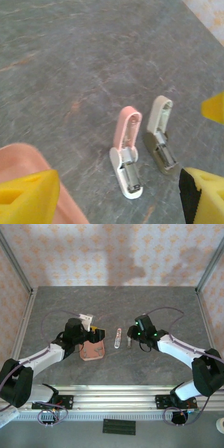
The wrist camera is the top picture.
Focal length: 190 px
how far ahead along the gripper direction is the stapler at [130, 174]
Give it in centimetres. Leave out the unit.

10.8

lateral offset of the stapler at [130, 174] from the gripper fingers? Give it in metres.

right by 0.014

